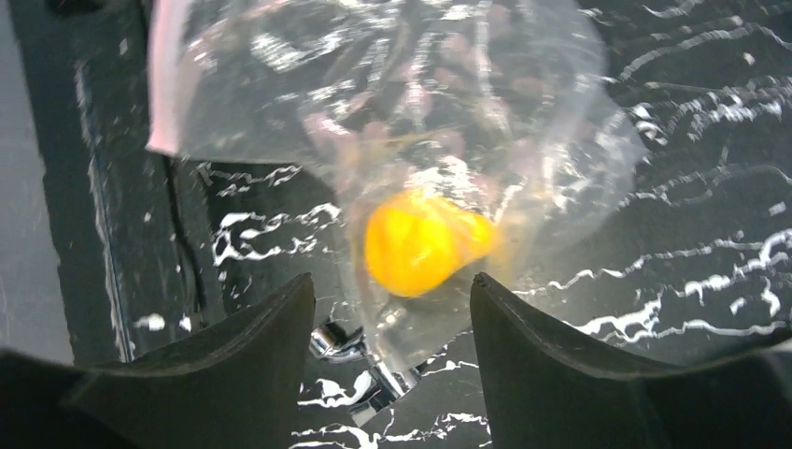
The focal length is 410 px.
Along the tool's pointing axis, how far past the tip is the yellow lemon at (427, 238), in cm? 7.1 cm along the approach axis.
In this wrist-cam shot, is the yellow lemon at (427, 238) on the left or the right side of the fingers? Right.
